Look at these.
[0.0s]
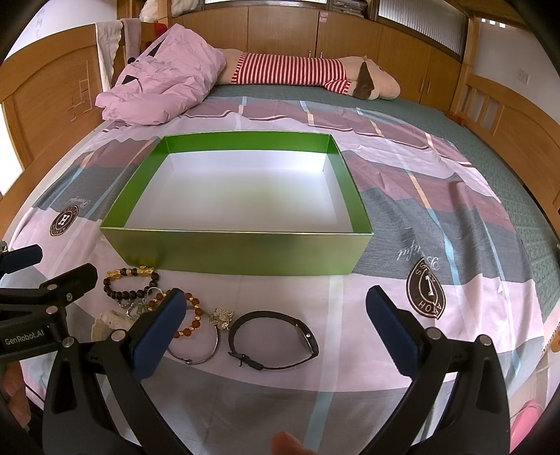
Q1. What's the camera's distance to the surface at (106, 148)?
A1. ~42.6 centimetres.

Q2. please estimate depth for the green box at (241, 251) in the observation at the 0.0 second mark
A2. ~19.4 centimetres.

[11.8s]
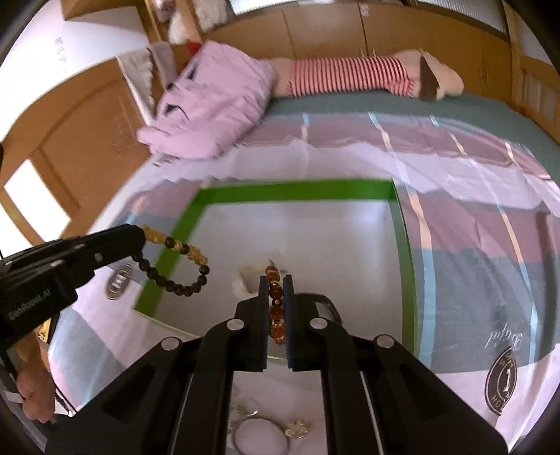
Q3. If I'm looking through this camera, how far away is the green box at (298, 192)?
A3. ~28.1 centimetres.

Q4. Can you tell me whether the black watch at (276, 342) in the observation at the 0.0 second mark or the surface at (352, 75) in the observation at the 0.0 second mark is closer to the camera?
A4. The black watch at (276, 342) in the observation at the 0.0 second mark.

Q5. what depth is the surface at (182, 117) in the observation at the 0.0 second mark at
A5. ~55.4 centimetres.

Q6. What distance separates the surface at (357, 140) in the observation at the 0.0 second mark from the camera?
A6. ~46.9 centimetres.

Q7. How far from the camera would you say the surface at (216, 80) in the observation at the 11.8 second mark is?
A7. ~58.2 centimetres.

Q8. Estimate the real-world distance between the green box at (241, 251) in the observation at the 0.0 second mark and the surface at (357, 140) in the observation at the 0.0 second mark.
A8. ~42.6 centimetres.

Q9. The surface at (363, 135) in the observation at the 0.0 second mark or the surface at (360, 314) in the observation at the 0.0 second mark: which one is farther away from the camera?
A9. The surface at (363, 135) in the observation at the 0.0 second mark.

